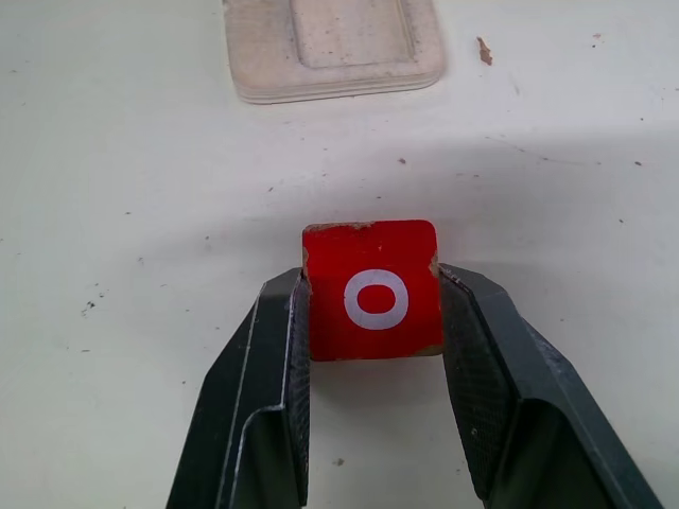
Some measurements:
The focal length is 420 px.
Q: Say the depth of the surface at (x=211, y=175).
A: About 11.1cm
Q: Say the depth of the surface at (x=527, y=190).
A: About 11.2cm
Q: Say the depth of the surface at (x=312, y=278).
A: About 9.5cm
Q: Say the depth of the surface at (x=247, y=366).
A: About 6.5cm
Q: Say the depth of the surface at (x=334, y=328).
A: About 9.3cm
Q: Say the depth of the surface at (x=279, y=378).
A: About 6.2cm
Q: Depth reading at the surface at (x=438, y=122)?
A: About 11.6cm
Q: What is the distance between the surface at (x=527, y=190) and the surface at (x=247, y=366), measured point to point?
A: About 8.8cm
